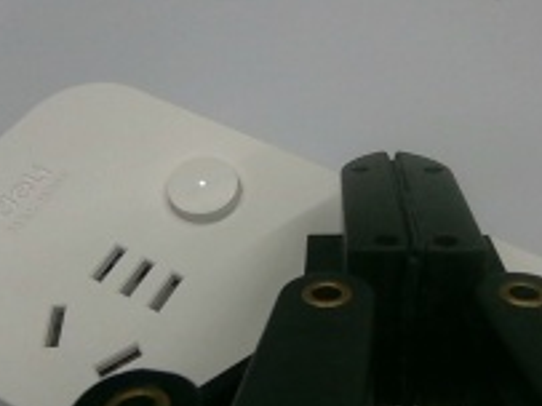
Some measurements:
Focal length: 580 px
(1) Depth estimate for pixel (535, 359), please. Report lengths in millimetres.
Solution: Approx. 60 millimetres.
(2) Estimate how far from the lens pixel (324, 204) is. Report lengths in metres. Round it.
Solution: Approx. 0.12 metres.
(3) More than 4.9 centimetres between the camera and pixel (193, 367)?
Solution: Yes.
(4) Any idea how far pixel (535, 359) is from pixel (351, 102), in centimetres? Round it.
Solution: Approx. 13 centimetres.
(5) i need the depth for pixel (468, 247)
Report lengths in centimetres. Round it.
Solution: Approx. 8 centimetres.
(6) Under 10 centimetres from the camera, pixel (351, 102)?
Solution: No.
